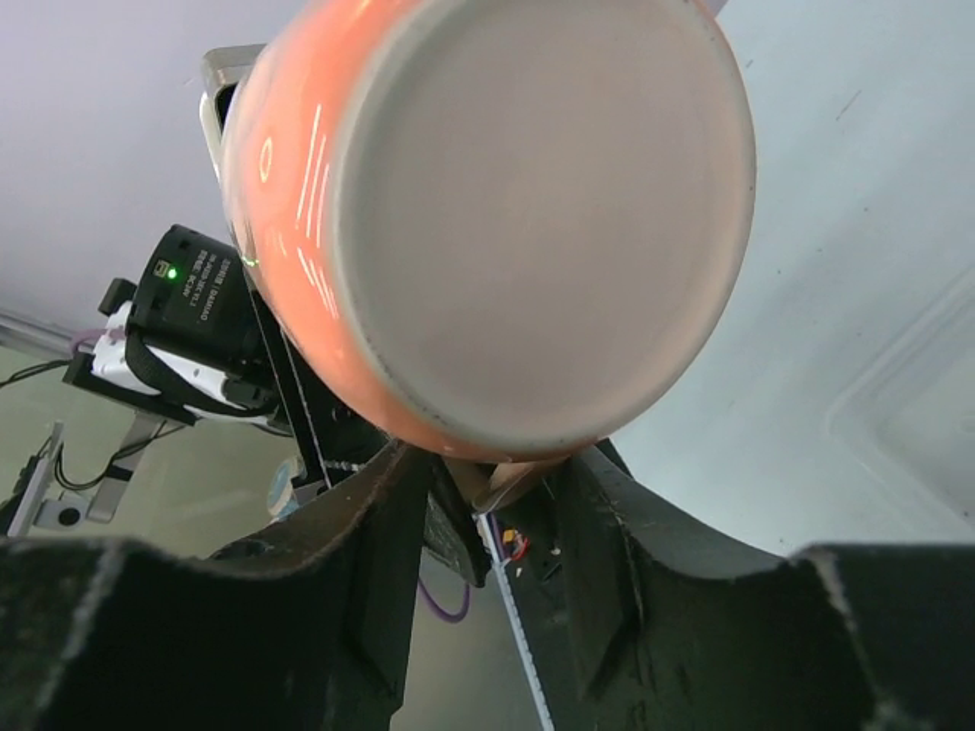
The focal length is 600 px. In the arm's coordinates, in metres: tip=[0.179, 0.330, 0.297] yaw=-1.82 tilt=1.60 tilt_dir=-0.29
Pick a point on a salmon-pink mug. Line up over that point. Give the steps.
Salmon-pink mug: pixel (489, 198)
Where the gripper would land: (948, 650)
Gap right in the picture ≈ 0.057 m (measured parallel to the ground, though from here the point appears left of the landing spot)
Gap up in the picture ≈ -0.009 m (measured parallel to the ground, though from here the point appears above the landing spot)
Picture right, in the arm's axes = (cos(yaw), sin(yaw)) = (cos(-1.82), sin(-1.82)) = (-0.247, -0.969)
Picture up, in the arm's axes = (-sin(yaw), cos(yaw)) = (0.969, -0.247)
Move = gap right × picture right + gap up × picture up = 0.057 × (-0.247, -0.969) + (-0.009) × (0.969, -0.247) = (-0.023, -0.053) m
Target = tip + move = (0.179, 0.330) + (-0.023, -0.053) = (0.156, 0.277) m
Length of the move = √((-0.023)² + (-0.053)²) = 0.058 m
Lined up before the move (within 0.02 m)? 0.058 ≥ 0.02, so no
